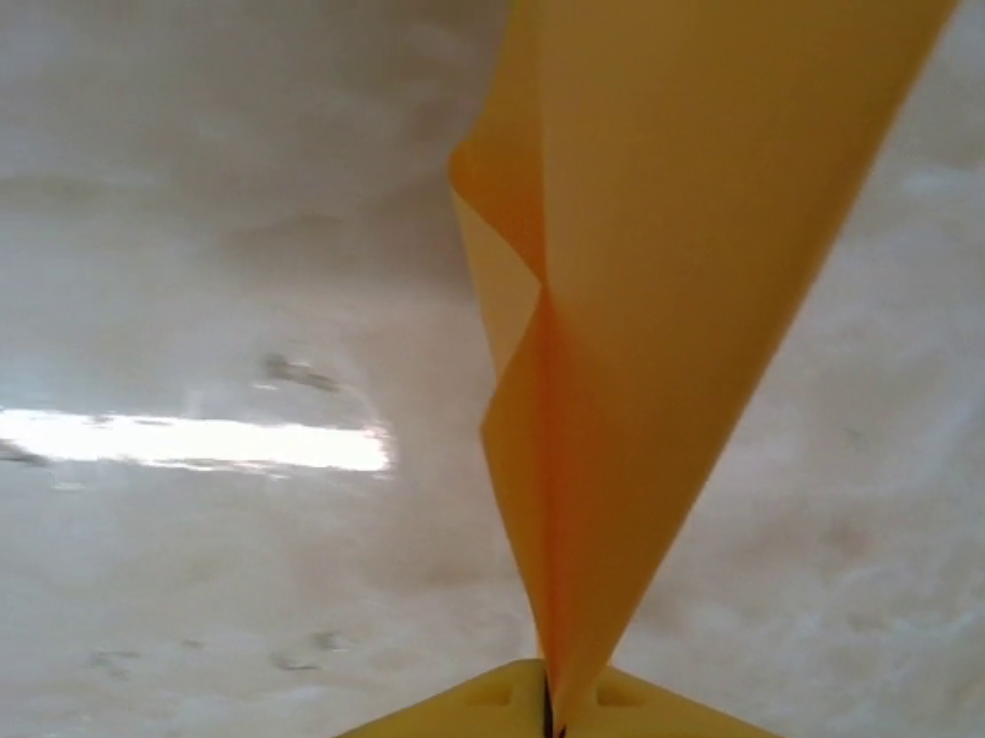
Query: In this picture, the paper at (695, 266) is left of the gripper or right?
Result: Right
